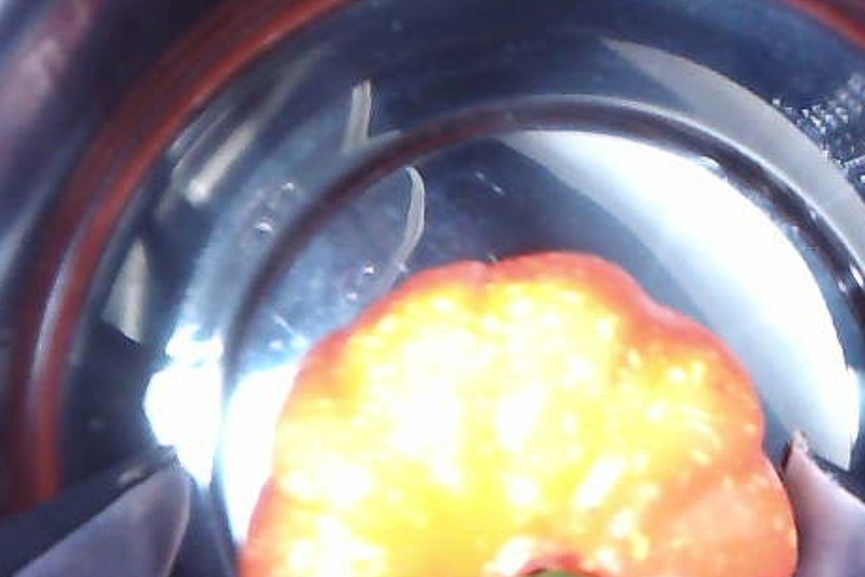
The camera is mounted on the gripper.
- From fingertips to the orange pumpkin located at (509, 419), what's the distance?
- The fingertips are 1.5 inches from the orange pumpkin located at (509, 419).
